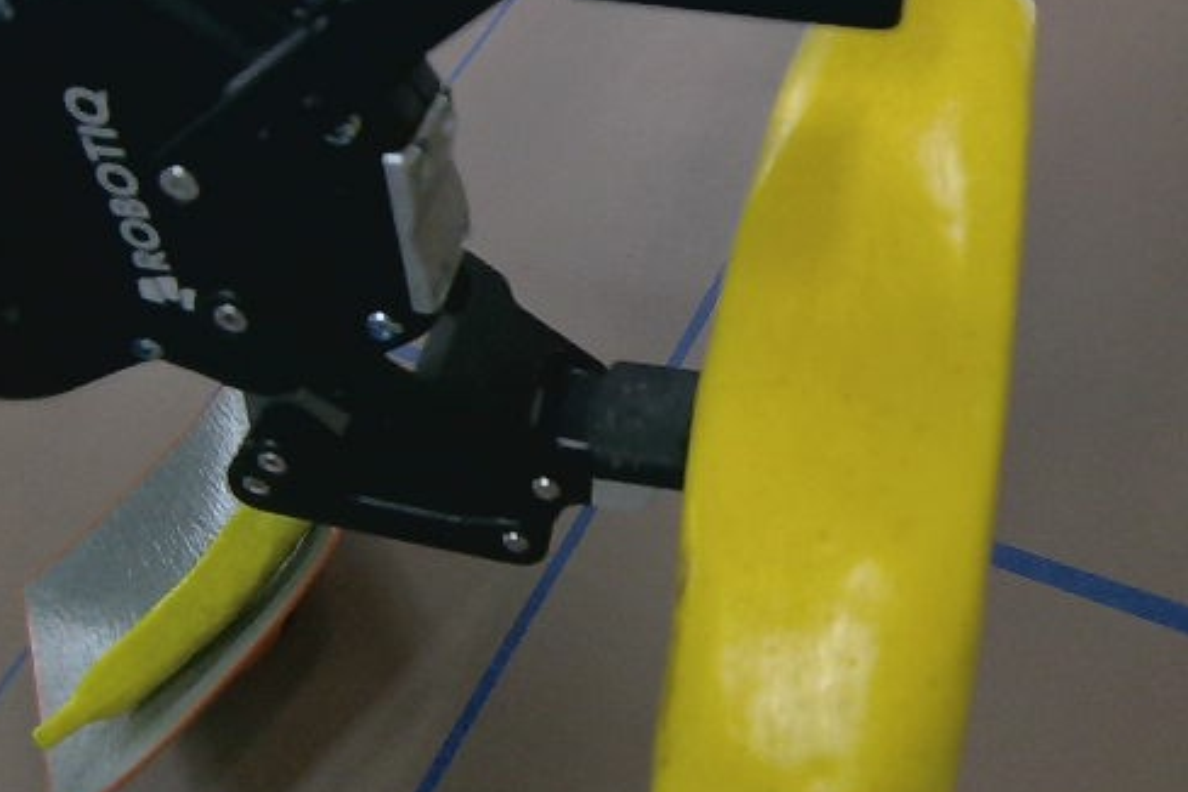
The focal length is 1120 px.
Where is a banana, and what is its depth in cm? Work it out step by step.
Location: (256, 542)
Edges: (149, 611), (195, 654)
Size in the image = sqrt((195 - 149)**2 + (654 - 611)**2) = 63 px
Physical size ~ 3.4 cm
Depth = focal length * physical size / size in the image = 1120 * 3.4 / 63 = 60.4 cm
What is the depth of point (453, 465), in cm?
19.7
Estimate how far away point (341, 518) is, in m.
0.207
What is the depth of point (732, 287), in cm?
14.6
